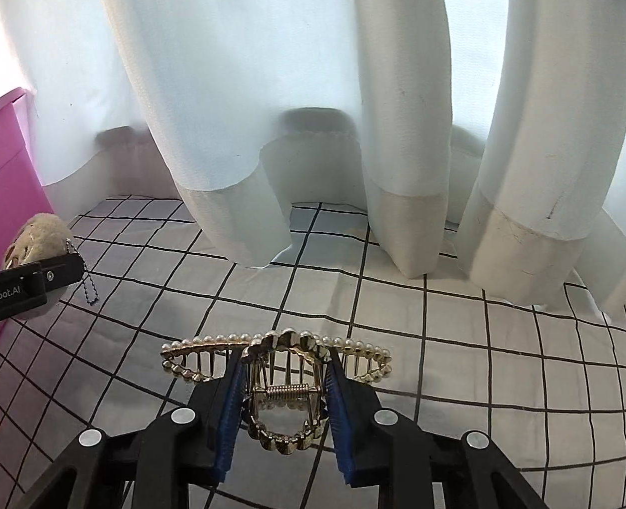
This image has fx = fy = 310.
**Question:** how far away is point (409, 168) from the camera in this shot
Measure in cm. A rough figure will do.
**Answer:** ~16cm

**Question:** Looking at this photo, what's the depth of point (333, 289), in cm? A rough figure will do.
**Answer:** ~21cm

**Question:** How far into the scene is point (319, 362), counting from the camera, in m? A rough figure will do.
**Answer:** ~0.11m

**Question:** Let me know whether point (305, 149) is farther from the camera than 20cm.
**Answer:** yes

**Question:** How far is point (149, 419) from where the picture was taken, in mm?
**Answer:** ~143mm

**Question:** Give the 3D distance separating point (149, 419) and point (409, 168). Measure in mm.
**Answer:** ~207mm

